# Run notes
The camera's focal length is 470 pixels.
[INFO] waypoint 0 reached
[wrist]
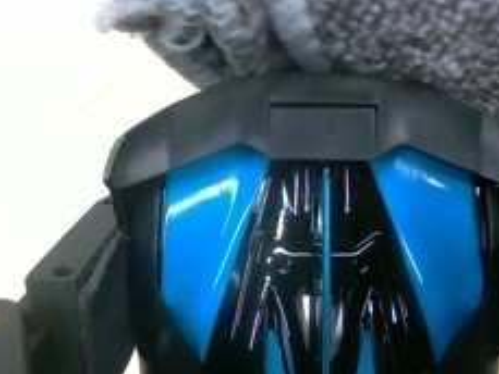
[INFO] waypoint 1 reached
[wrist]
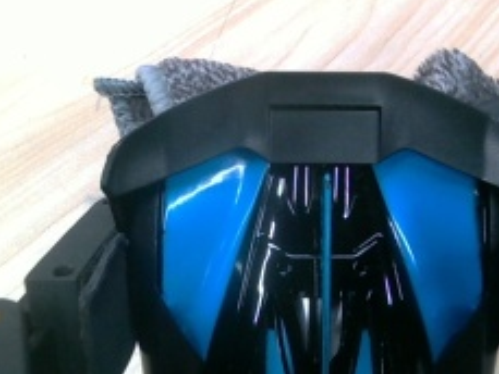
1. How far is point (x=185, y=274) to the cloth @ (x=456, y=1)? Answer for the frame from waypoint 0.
2.3 inches.
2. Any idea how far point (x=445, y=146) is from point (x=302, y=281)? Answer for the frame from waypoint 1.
1.2 inches.
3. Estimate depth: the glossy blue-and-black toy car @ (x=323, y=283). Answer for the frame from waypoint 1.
2.8 inches.
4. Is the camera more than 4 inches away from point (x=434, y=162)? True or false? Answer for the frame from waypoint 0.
False.
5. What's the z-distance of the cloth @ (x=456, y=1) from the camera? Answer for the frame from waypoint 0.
2.7 inches.
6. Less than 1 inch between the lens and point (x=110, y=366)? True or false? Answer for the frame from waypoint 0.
False.
